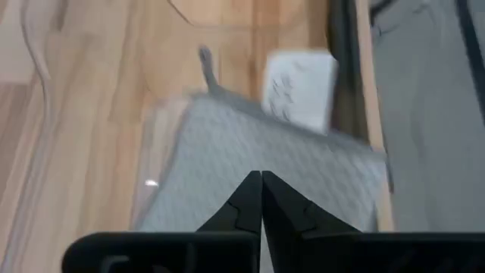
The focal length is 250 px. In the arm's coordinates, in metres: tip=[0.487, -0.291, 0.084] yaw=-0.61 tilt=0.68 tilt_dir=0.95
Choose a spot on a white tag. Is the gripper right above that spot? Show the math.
White tag: at (298, 89)
Spot straight below the gripper: (253, 195)
Error right in the image ≈ 0.019 m
Error up in the image ≈ 0.048 m
Image right, in the arm's axes = (cos(yaw), sin(yaw)) = (cos(-0.61), sin(-0.61)) = (0.820, -0.573)
Image up, in the arm's axes = (-sin(yaw), cos(yaw)) = (0.573, 0.820)
Move = error right × image right + error up × image up = 0.019 × (0.820, -0.573) + 0.048 × (0.573, 0.820) = (0.043, 0.028) m
Target = tip + move = (0.487, -0.291) + (0.043, 0.028) = (0.530, -0.263) m
Length of the move = √(0.043² + 0.028²) = 0.051 m
Lined up (within 0.02 m)? 0.051 ≥ 0.02, so no
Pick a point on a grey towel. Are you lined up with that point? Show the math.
Grey towel: at (304, 174)
Spot straight below the gripper: (253, 195)
Error right in the image ≈ 0.022 m
Error up in the image ≈ 0.005 m
Image right, in the arm's axes = (cos(yaw), sin(yaw)) = (cos(-0.61), sin(-0.61)) = (0.820, -0.573)
Image up, in the arm's axes = (-sin(yaw), cos(yaw)) = (0.573, 0.820)
Move = error right × image right + error up × image up = 0.022 × (0.820, -0.573) + 0.005 × (0.573, 0.820) = (0.021, -0.009) m
Target = tip + move = (0.487, -0.291) + (0.021, -0.009) = (0.508, -0.300) m
Length of the move = √(0.021² + (-0.009)²) = 0.023 m
Lined up (within 0.02 m)? 0.023 ≥ 0.02, so no
